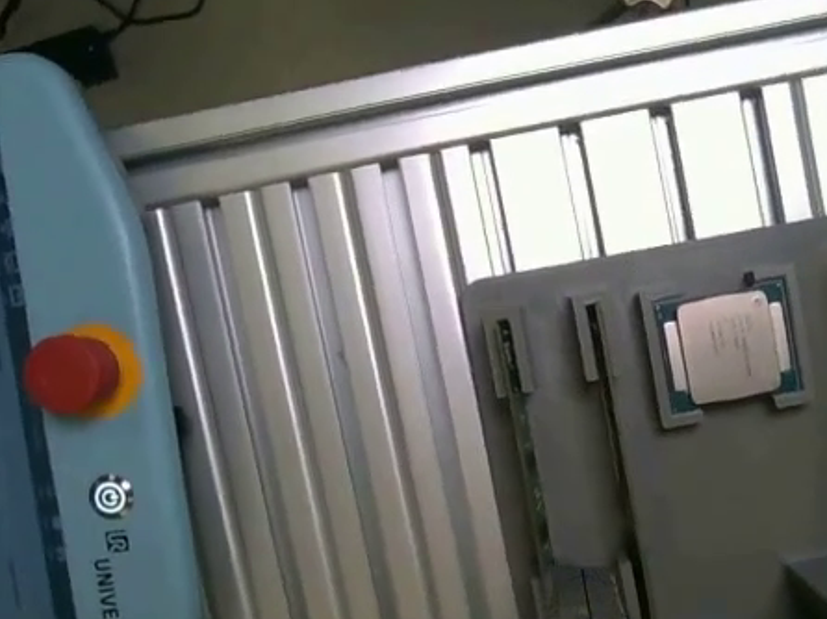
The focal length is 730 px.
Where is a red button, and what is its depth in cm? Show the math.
Position in the image: (71, 371)
Opposite edges: (72, 336), (72, 416)
Size in pixels = 416 - 336 = 80 px
True size ≈ 2.9 cm
Distance from the camera = focal length · true size / size in pixels = 730 · 2.9 / 80 = 26.5 cm
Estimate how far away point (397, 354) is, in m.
0.320
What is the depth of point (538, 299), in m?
0.311
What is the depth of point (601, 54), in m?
0.309
